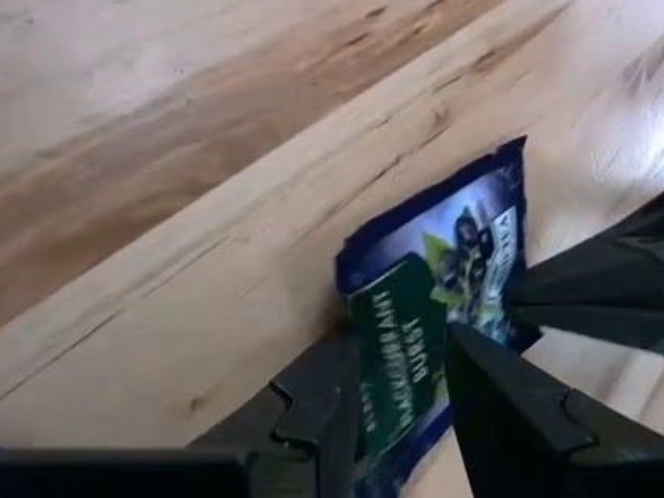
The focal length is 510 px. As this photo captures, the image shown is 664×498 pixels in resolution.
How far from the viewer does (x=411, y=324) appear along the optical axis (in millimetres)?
100

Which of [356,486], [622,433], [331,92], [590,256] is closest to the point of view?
[622,433]

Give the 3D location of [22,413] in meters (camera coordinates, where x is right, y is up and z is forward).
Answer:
(-0.036, -0.019, 0.061)

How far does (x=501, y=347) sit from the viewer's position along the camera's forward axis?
0.289 feet

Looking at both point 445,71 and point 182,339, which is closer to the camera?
point 182,339

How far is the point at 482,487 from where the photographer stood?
0.268 feet

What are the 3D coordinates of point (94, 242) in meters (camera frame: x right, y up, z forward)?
(-0.028, 0.001, 0.063)

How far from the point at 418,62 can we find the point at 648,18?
0.092 meters

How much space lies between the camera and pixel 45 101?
5.6cm

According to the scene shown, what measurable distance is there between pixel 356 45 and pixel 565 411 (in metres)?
0.061

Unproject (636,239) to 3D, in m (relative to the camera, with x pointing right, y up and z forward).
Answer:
(0.075, 0.002, 0.121)

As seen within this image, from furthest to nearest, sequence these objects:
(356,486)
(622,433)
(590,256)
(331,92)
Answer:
(590,256) → (356,486) → (331,92) → (622,433)

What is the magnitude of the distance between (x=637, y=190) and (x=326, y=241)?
0.377 ft

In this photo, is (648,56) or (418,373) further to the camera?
(648,56)

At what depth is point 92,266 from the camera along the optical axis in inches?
2.48

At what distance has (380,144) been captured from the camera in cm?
8.7

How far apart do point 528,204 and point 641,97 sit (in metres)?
0.058

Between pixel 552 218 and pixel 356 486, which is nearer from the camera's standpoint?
pixel 356 486

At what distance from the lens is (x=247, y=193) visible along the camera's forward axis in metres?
0.074

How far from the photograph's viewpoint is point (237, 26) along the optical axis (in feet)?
0.223

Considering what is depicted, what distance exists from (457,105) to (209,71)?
4.9 centimetres

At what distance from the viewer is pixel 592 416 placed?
0.207 ft

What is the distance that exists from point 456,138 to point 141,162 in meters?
0.059
